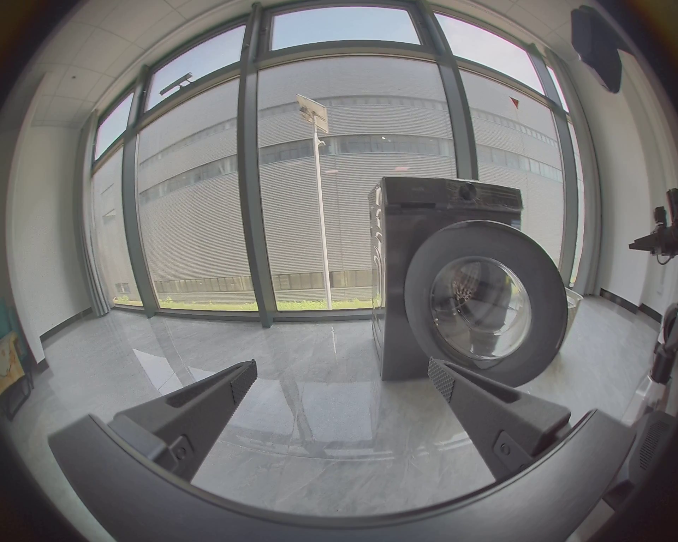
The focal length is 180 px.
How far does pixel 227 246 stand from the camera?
1.256m

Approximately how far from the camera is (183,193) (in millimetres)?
1145

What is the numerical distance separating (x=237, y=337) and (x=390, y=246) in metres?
1.171

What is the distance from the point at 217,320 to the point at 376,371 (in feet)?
4.384

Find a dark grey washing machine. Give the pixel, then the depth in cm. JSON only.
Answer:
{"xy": [414, 211], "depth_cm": 53.4}

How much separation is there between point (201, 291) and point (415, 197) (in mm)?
1736

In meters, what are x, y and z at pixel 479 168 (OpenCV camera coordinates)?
(0.944, -0.683, 0.937)

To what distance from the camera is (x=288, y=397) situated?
0.682 m

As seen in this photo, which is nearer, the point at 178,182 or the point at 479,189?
the point at 479,189

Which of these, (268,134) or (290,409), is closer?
(290,409)

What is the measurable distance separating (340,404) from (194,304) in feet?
5.167

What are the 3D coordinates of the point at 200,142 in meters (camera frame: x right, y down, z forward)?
(-1.072, -0.998, 1.024)

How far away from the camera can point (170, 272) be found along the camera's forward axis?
1.345m

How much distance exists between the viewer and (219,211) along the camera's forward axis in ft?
3.880

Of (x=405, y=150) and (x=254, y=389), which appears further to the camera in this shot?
(x=405, y=150)

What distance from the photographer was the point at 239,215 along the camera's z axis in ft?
3.875

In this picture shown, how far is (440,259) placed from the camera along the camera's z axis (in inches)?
22.69

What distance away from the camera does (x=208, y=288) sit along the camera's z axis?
1371mm
